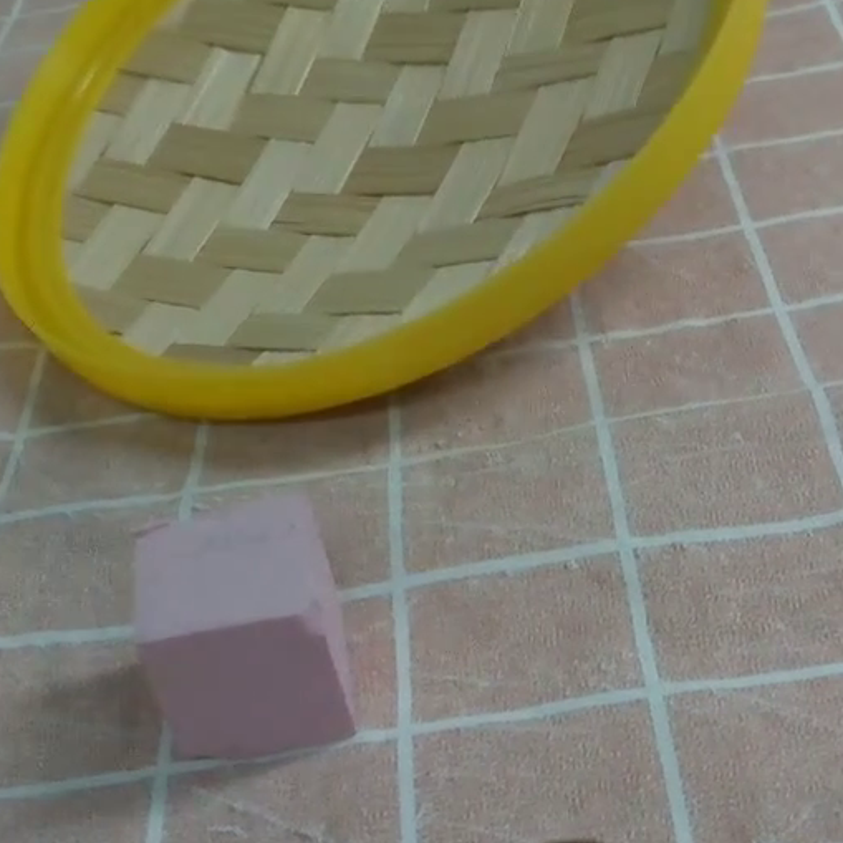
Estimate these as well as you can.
Can you confirm whether the pink cube located at (x=240, y=633) is wider than 1.5 cm?
Yes

hey, quick one: which side does the pink cube located at (x=240, y=633) need to scoot toward to be centred horizontally in the picture?
Right

